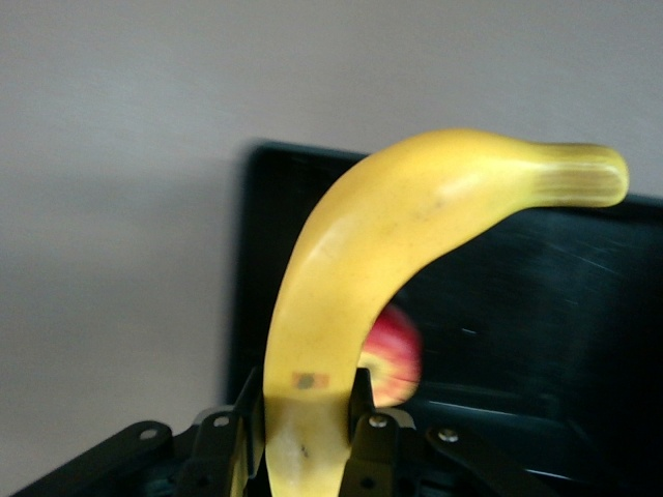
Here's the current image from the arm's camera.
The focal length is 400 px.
Quick check: how far is the box at 518,300 from the banana at 394,228 in cm? 22.7cm.
Figure out the depth difference between the box at 518,300 and the closer apple at 396,354
I need it in cm. 4.8cm.
Could you figure out which of the banana at 394,228 and the spot at 3,158 is farther away? The spot at 3,158.
Give the depth of the spot at 99,366 relative to the camera. I need it in cm. 35.3cm.
Please compute the straight-line distance between the apple at 396,354 and the spot at 3,158. I need it in cm. 34.4cm.
Between the spot at 476,26 and the spot at 576,393, which is at greater depth? The spot at 576,393.
What's the distance from my viewpoint to the spot at 437,411 in cm? 32.7cm.
Give me the range from the camera to the spot at 289,111. I need it in cm. 29.1cm.
